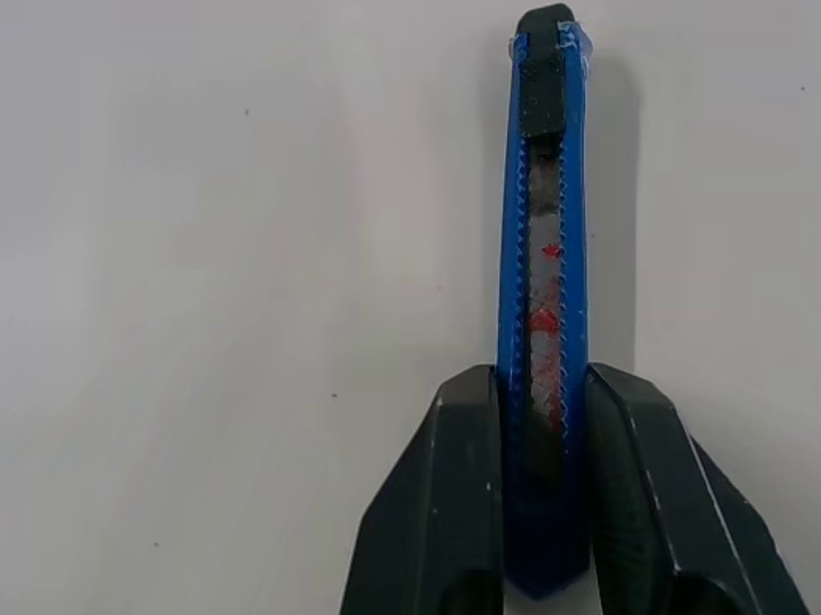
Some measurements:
### I need the width of the blue cutter at (x=540, y=283). I need it in cm.
about 1.4 cm

